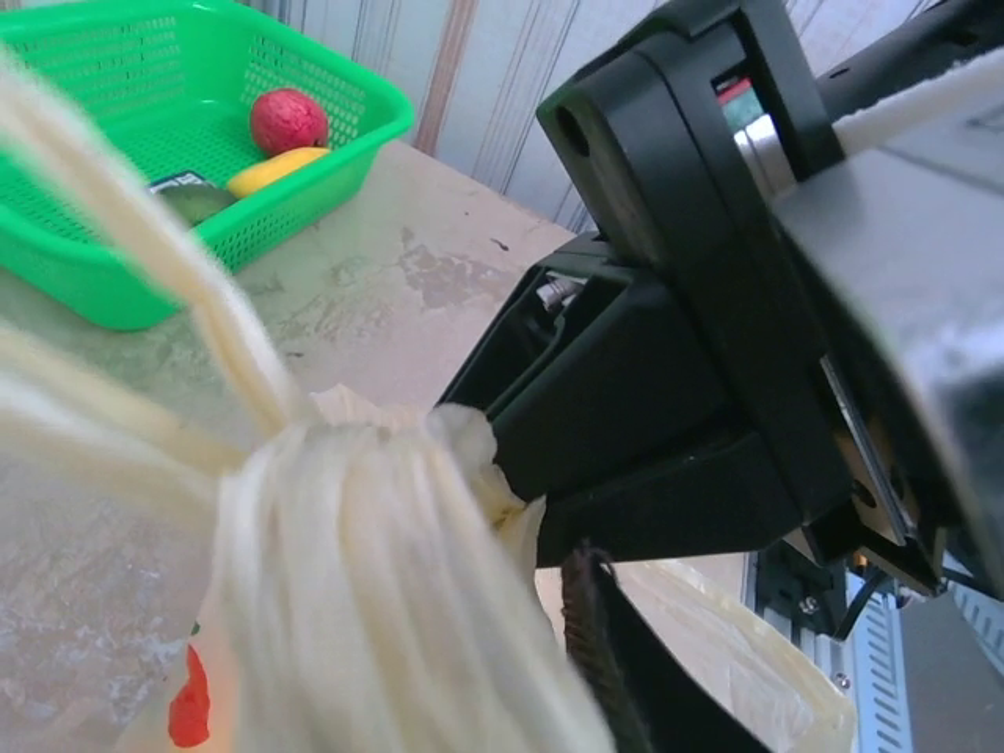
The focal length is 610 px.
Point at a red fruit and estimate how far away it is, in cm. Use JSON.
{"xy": [287, 118], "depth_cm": 56.2}
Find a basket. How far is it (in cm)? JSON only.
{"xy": [168, 74], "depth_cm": 58.5}
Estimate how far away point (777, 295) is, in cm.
7.9
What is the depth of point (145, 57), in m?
0.556
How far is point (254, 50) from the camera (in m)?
0.608
